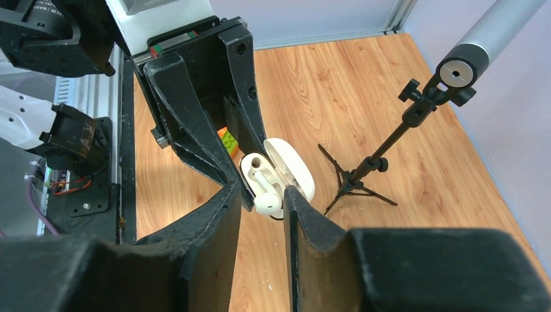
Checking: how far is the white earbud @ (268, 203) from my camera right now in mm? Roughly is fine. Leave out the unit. 187
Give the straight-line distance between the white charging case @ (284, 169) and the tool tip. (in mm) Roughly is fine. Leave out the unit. 44
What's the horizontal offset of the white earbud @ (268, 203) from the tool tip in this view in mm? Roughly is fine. right 3
